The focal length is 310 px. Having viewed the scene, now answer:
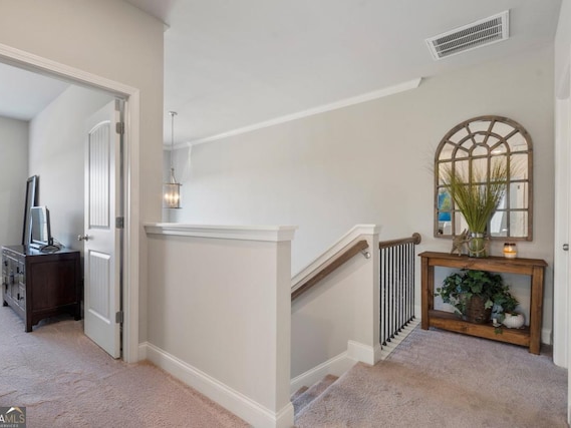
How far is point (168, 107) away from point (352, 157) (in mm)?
2583

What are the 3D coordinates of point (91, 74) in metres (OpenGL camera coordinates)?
(-1.27, 0.92, -2.00)

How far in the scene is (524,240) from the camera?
2.74 meters

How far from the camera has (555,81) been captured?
7.85ft

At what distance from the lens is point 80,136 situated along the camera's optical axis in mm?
3259

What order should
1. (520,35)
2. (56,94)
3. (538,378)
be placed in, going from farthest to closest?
(56,94), (520,35), (538,378)

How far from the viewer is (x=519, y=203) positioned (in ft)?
9.08

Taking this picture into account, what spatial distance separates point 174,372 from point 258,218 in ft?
10.1

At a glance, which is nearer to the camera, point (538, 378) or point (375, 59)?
point (538, 378)

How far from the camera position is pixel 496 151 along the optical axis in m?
2.88

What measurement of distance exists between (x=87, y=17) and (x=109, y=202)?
4.11 ft

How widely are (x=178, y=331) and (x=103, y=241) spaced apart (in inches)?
39.2

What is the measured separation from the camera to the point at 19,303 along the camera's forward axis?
119 inches

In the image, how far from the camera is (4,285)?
3476 millimetres

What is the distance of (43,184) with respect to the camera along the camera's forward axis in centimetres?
418

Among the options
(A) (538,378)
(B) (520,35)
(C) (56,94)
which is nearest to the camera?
(A) (538,378)

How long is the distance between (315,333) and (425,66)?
2.75m

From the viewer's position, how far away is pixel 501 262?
256 centimetres

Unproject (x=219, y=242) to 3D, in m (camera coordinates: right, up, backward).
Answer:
(-0.39, -0.17, -1.80)

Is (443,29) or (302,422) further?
(443,29)

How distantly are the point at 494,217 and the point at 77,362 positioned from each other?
12.0 feet

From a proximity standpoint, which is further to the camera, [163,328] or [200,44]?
[200,44]

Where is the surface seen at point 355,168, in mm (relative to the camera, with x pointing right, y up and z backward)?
(866, 558, -3801)
